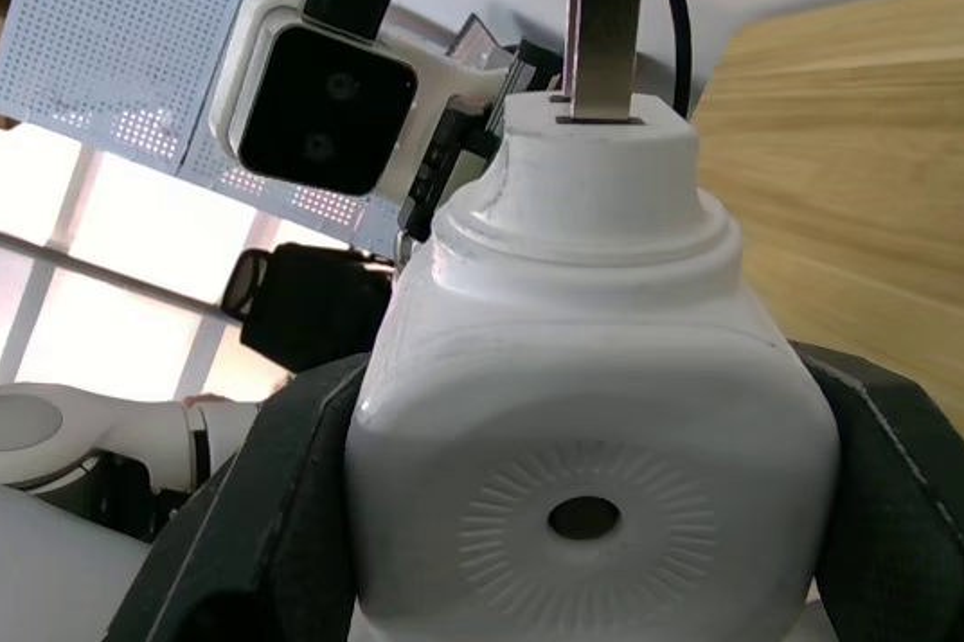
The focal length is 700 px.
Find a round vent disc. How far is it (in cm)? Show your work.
Position in the image: (581, 520)
Opposite edges: (457, 535), (720, 535)
Size in pixels = 720 − 457 = 263 px
Physical size ≈ 3.0 cm
Distance from the camera = focal length × physical size ÷ size in pixels = 700 × 3.0 ÷ 263 = 8.0 cm
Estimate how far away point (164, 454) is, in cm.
30.9
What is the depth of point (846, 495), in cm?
7.9
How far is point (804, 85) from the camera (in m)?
0.553
